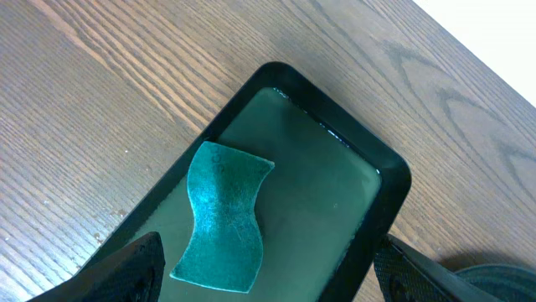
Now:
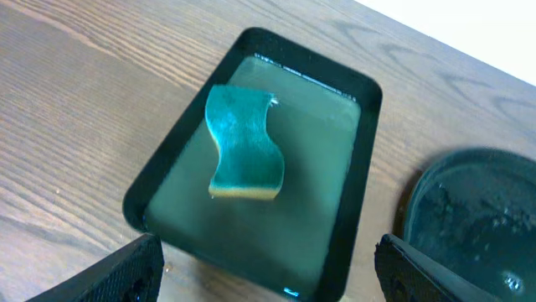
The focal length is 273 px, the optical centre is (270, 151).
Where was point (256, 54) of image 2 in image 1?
[275, 89]
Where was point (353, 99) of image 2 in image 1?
[376, 171]
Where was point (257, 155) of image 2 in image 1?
[232, 247]
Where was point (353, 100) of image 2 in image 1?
[376, 172]
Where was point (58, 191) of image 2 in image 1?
[7, 238]
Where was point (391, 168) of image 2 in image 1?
hidden
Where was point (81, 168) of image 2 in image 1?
[38, 212]
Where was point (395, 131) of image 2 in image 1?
[414, 216]
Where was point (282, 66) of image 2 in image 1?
[302, 109]
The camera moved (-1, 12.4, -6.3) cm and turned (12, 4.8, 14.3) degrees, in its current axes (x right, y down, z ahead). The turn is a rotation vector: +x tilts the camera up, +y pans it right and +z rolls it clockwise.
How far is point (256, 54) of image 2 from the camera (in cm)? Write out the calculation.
Match in image 1: (275, 89)
Lens distortion: small
Without the rotation = (275, 89) rotated by (-12, -4.8, -14.3) degrees = (244, 150)
Disparity in y = 150 − 54 = 96 px
Pixels from centre = 150 − 151 = -1 px
Depth = (focal length × move down − pixels from centre × move ahead) ÷ disparity = (273 × 12.4 − (-1) × (-6.3)) ÷ 96 = (3385.2 − 6.3) ÷ 96 = 3378.9 ÷ 96 = 35.2 cm
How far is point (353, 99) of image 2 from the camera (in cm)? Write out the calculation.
Match in image 1: (376, 171)
Lens distortion: small
Without the rotation = (376, 171) rotated by (-12, -4.8, -14.3) degrees = (362, 204)
Disparity in y = 204 − 99 = 105 px
Pixels from centre = 204 − 151 = 53 px
Depth = (focal length × move down − pixels from centre × move ahead) ÷ disparity = (273 × 12.4 − 53 × (-6.3)) ÷ 105 = (3385.2 − (-333.9)) ÷ 105 = 3719.1 ÷ 105 = 35.4 cm
